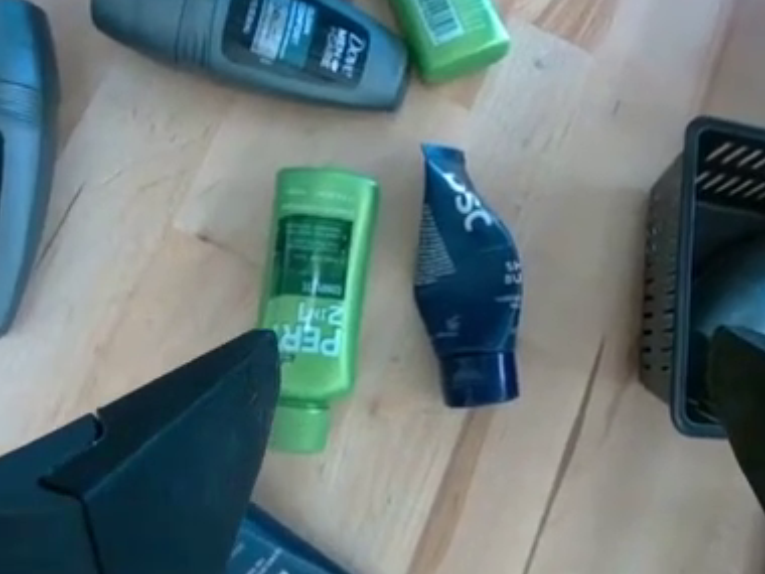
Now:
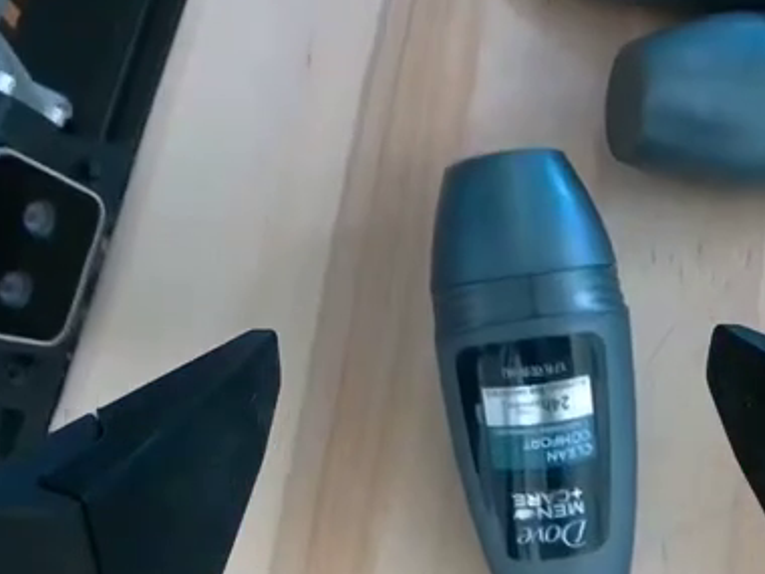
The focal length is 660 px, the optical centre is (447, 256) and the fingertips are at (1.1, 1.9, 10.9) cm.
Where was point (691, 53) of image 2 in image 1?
out of view
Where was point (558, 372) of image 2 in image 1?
out of view
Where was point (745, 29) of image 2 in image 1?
out of view
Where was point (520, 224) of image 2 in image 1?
out of view
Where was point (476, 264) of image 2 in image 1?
out of view
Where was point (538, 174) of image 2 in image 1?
[3, 11]
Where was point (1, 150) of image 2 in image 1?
out of view
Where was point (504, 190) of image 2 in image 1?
out of view
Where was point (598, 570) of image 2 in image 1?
out of view
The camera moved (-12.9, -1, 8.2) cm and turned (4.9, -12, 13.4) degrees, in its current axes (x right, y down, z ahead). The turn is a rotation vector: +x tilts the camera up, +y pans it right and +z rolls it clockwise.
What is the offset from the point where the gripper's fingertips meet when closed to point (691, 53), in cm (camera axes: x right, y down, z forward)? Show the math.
Match in image 1: out of view, so can't triangulate
Depth by eye ≈ 15.3 cm
Right of the camera = (x - centre x) × depth / focal length = (691 - 447) × 15.3 / 660 = 5.7 cm
Down from the camera = (y - centre y) × depth / focal length = (53 - 256) × 15.3 / 660 = -4.7 cm
Offset = (right, down, depth) - fingertips = (5.7, -4.7, 15.3) - (1.1, 1.9, 10.9) = (4.6, -6.6, 4.4) cm
Is that point where the fingertips would close? no
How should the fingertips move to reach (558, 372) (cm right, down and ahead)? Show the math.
Match in image 1: out of view, so can't triangulate
Depth by eye ≈ 14.1 cm
Right of the camera = (x - centre x) × depth / focal length = (558 - 447) × 14.1 / 660 = 2.4 cm
Down from the camera = (y - centre y) × depth / focal length = (372 - 256) × 14.1 / 660 = 2.5 cm
Offset = (right, down, depth) - fingertips = (2.4, 2.5, 14.1) - (1.1, 1.9, 10.9) = (1.3, 0.6, 3.2) cm
Is that point where the fingertips would close? no
